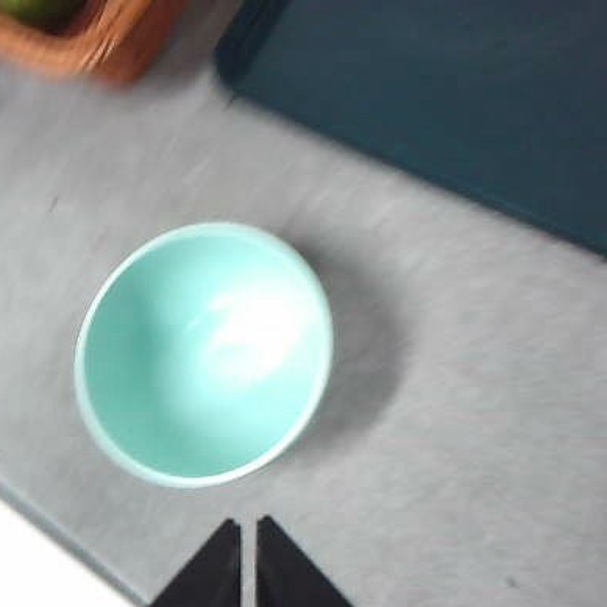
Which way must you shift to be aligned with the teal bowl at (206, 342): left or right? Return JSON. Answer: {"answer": "left"}
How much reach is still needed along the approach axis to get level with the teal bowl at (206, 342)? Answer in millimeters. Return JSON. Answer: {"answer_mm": 249}
